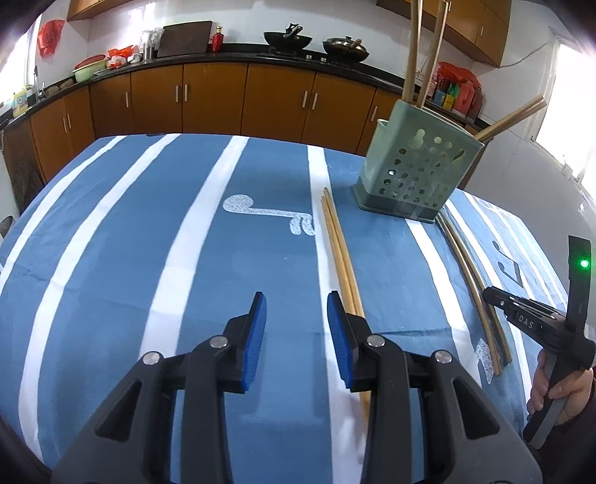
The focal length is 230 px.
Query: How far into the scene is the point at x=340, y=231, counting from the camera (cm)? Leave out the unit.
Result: 23.8
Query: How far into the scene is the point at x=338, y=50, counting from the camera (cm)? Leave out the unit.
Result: 108.3
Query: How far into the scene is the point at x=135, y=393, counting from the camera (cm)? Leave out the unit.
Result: 4.7
